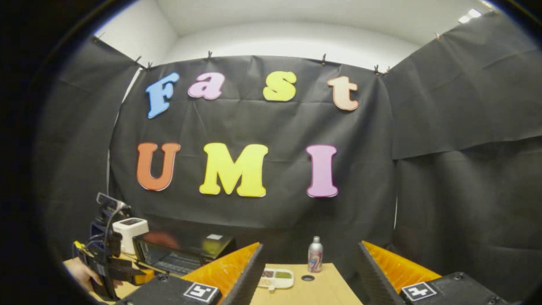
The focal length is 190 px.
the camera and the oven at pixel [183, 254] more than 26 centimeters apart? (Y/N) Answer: Y
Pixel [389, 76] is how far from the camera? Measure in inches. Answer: Roughly 37.7 inches
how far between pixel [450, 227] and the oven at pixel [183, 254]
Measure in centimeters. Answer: Roughly 97.4 centimeters
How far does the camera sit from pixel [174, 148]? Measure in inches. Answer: Roughly 37.7 inches
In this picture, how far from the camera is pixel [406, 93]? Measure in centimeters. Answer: Roughly 79.9 centimeters
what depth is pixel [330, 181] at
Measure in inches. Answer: Roughly 35.7 inches
